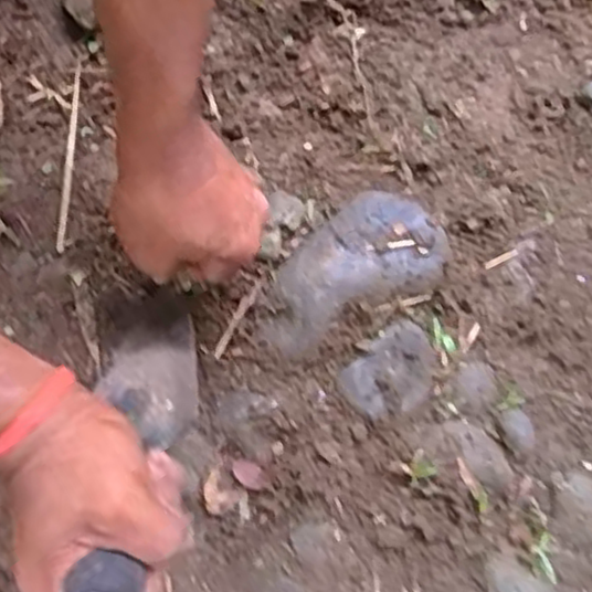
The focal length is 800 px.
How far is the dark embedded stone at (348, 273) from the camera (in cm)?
51.0
